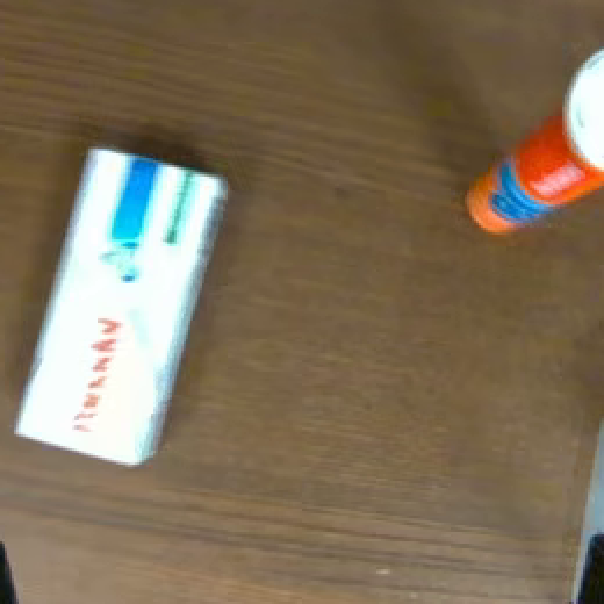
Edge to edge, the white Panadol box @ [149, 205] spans 5.5 cm.
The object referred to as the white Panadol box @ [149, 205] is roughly 12.1 cm long.
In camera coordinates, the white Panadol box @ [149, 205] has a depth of 30.8 cm.
